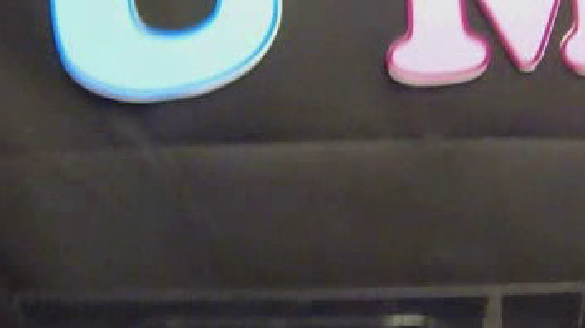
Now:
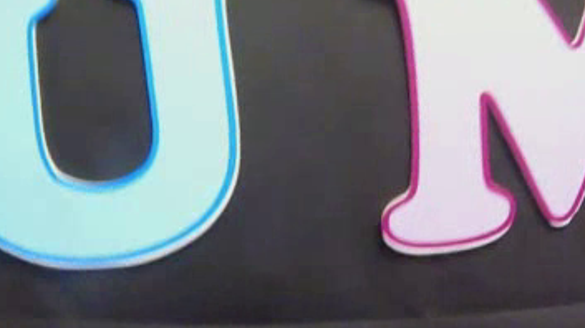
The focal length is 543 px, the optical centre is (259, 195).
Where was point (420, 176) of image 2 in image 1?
[414, 25]
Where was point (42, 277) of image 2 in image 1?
[121, 113]
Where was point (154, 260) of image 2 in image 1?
[215, 89]
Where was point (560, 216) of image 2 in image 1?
[527, 62]
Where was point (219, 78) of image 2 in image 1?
out of view
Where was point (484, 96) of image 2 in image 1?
out of view
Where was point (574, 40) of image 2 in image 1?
out of view
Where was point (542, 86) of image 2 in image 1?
out of view
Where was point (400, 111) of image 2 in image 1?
out of view
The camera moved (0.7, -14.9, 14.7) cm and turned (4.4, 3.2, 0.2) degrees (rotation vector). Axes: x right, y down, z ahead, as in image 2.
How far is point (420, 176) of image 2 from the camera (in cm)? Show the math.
Match in image 1: (414, 25)
Lens distortion: too large to triangulate
Estimated depth ≈ 42.8 cm
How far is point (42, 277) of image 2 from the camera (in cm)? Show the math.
Match in image 1: (121, 113)
Lens distortion: too large to triangulate
Estimated depth ≈ 45.8 cm
